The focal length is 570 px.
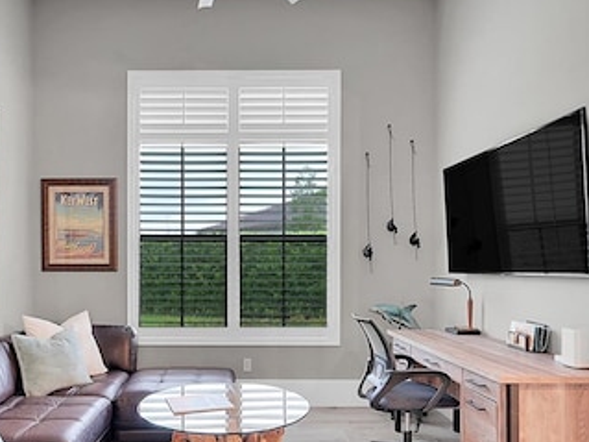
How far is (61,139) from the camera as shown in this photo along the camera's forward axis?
4751 millimetres

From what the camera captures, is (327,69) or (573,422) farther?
(327,69)

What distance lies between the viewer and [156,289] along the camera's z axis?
4774 millimetres

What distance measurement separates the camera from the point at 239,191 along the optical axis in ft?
16.2

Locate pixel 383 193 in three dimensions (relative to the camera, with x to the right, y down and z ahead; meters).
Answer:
(0.72, -0.22, 5.05)

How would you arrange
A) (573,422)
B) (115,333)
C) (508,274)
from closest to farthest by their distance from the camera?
(573,422), (508,274), (115,333)

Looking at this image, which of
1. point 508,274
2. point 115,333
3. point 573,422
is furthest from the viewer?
point 115,333

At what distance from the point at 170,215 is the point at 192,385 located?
71.4 inches

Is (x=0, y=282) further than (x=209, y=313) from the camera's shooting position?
No

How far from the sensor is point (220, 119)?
4.94 m

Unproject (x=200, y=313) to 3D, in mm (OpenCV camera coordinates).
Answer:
(-815, 793, 4805)

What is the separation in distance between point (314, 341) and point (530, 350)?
198cm

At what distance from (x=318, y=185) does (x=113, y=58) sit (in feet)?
6.76

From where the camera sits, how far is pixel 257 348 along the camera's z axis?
4.85 meters

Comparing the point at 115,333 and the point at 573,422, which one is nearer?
the point at 573,422

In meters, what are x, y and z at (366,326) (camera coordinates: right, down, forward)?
(0.41, 0.63, 3.46)

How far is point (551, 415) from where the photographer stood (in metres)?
2.63

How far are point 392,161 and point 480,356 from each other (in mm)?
2280

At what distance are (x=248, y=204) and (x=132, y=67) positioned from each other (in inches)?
60.2

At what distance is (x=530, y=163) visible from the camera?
3.32 meters

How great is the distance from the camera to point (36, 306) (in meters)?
4.62

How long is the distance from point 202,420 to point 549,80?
2.58 metres

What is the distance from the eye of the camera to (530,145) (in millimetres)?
3313
